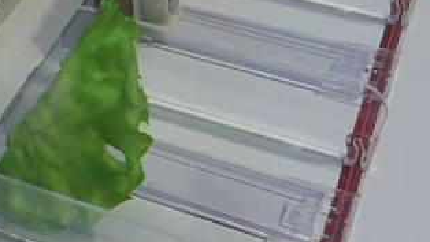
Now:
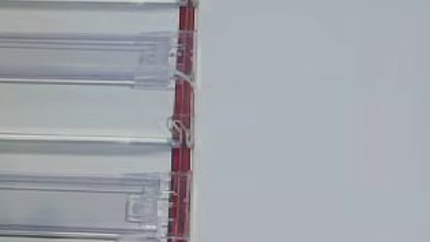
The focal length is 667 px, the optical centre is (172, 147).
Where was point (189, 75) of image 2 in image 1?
[381, 95]
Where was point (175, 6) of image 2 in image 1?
[382, 21]
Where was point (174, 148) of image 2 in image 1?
[346, 165]
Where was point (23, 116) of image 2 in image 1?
[205, 95]
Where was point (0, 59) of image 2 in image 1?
[196, 35]
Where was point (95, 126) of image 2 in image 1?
[271, 122]
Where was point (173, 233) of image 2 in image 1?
out of view
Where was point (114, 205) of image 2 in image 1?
[271, 205]
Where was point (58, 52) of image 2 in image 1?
[252, 41]
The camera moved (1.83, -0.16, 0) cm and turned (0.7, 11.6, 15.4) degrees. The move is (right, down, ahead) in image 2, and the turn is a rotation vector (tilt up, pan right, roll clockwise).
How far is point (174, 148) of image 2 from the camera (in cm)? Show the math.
Match in image 1: (346, 165)
Lens distortion: small
Corrected for the turn = (346, 165) rotated by (-0.7, -11.6, -15.4) degrees = (208, 145)
Shift in x = 208 - 174 = 34 px
Pixels from centre = 208 - 172 = 36 px
Depth = (focal length * move right - pixels from centre * move ahead) / shift = (667 * 1.83 - 36 * 0) / 34 = (1220.61 - 0) / 34 = 1220.61 / 34 = 35.9 cm
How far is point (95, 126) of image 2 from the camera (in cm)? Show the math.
Match in image 1: (271, 122)
Lens distortion: small
Corrected for the turn = (271, 122) rotated by (-0.7, -11.6, -15.4) degrees = (128, 123)
Shift in x = 128 - 95 = 33 px
Pixels from centre = 128 - 172 = -44 px
Depth = (focal length * move right - pixels from centre * move ahead) / shift = (667 * 1.83 - (-44) * 0) / 33 = (1220.61 - 0) / 33 = 1220.61 / 33 = 37.0 cm
